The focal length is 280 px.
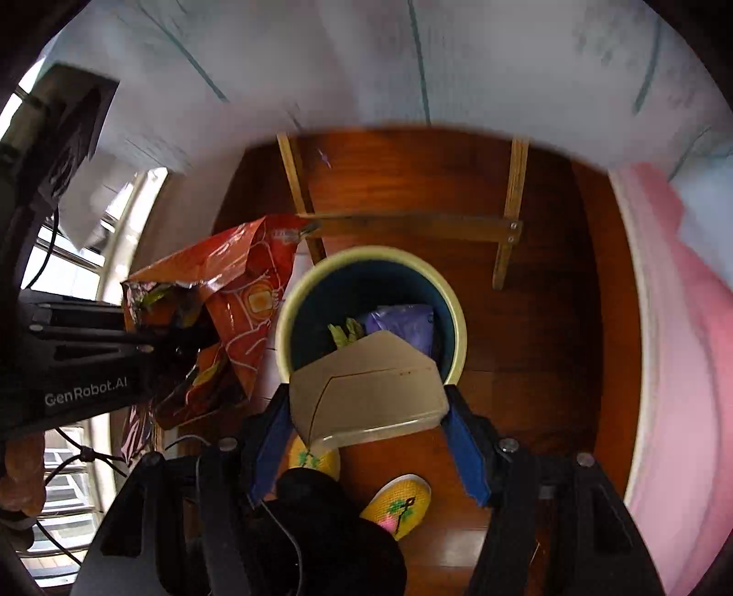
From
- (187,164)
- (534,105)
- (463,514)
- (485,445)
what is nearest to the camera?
(485,445)

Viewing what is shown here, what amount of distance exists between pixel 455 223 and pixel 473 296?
0.600ft

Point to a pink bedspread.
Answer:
[678, 344]

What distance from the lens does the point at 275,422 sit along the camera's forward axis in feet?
0.29

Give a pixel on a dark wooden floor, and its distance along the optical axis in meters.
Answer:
[541,367], 0.496 meters

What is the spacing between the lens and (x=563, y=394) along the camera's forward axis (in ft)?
1.54

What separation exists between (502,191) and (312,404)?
28.08 inches

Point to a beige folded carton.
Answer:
(367, 390)

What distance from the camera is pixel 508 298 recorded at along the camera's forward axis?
1.774 feet

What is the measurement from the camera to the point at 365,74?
10.1 cm

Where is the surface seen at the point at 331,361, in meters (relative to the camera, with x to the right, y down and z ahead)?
(-0.015, 0.019, 0.112)

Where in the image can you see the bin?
[454,317]

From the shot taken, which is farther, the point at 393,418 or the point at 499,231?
the point at 499,231

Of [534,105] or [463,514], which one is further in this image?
[463,514]

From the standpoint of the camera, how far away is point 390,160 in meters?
0.69

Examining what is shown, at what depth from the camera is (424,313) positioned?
393 millimetres

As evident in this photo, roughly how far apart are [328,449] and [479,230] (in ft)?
1.45

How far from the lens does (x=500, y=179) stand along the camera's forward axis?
61.2cm

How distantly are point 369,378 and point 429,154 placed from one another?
75.1 cm

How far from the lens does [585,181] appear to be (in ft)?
1.21

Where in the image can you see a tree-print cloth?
[367, 60]

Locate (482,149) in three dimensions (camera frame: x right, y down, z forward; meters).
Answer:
(0.323, -0.467, 0.642)
